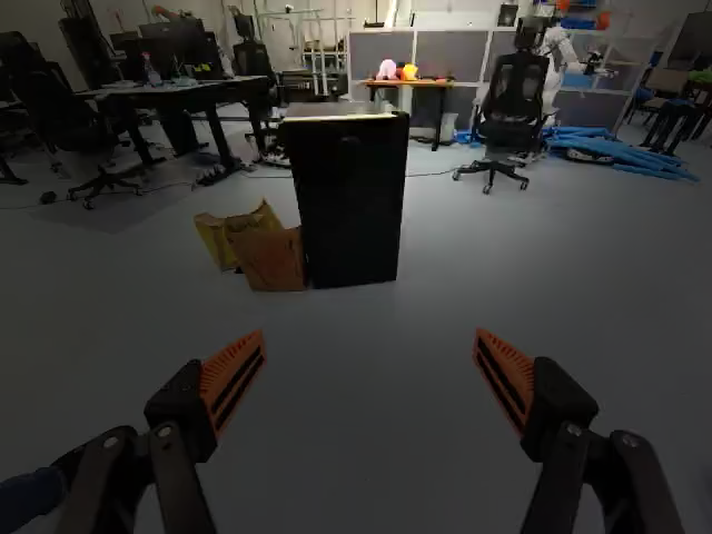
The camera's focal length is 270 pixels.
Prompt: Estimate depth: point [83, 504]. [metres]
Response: 0.08 m

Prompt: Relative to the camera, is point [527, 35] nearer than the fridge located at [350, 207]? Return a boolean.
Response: False

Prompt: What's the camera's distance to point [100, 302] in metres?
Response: 1.30 m

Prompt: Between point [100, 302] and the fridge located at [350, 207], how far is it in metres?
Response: 1.35 m

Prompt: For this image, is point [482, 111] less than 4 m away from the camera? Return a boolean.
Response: True

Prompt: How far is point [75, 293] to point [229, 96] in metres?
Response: 1.92 m

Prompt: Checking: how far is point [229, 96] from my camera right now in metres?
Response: 2.26 m

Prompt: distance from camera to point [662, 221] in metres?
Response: 1.92 m

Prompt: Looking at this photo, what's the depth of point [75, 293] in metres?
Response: 1.35 m

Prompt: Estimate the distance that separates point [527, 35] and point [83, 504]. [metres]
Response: 2.50 m

